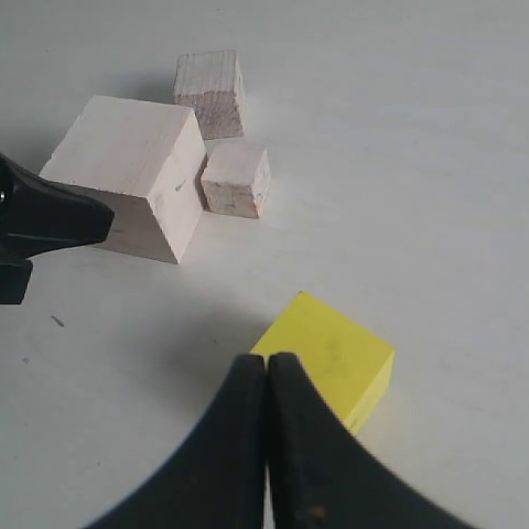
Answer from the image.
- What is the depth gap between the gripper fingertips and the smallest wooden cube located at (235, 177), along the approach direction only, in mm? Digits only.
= 273
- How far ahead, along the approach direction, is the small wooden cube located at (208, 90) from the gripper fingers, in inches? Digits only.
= 13.1
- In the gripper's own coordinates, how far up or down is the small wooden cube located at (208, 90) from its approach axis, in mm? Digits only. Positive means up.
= 37
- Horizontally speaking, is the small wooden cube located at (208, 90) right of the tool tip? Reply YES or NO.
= NO
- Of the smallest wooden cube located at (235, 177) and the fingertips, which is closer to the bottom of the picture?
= the fingertips
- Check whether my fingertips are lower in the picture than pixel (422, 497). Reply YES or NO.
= NO
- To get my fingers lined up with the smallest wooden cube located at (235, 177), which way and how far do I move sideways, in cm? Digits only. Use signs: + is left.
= 1.5
